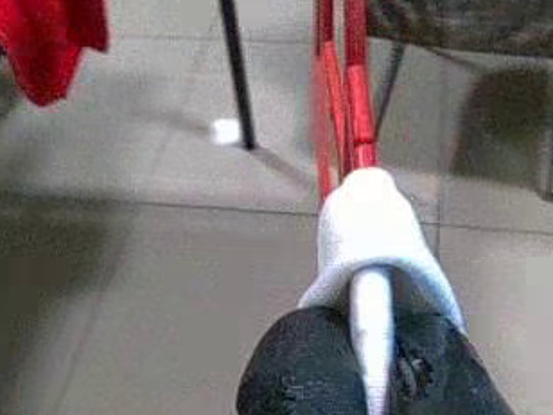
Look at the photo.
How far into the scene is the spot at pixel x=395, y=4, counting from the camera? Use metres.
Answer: 1.152 metres.
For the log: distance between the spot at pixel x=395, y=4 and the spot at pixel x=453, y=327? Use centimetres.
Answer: 113.0 centimetres.
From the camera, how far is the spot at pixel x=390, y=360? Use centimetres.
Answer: 7.7 centimetres.
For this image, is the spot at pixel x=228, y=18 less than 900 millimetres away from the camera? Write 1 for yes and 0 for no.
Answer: 0
